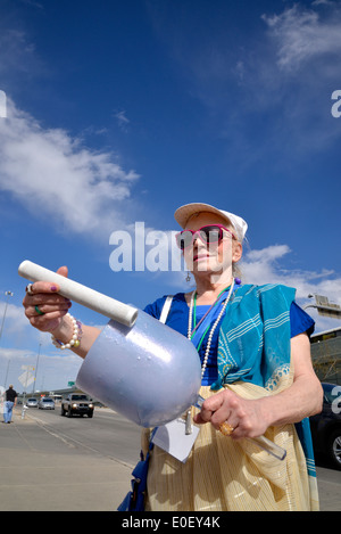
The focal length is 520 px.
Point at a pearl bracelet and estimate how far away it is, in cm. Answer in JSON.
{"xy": [74, 338], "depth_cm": 104.1}
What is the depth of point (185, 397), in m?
0.92
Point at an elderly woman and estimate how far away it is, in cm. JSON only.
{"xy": [231, 376], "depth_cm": 106.2}
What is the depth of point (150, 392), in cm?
89.1
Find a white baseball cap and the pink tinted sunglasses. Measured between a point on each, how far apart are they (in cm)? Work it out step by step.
White baseball cap: pixel (207, 207), depth ≈ 130.4 cm
Pink tinted sunglasses: pixel (204, 235), depth ≈ 128.5 cm
Difference across the image ≈ 7.0 cm
Depth difference = 130.4 - 128.5 = 1.9 cm
Distance = √(difference across the image² + depth difference²) = √(7.0² + 1.9²) = 7.3 cm
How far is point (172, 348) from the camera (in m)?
0.92
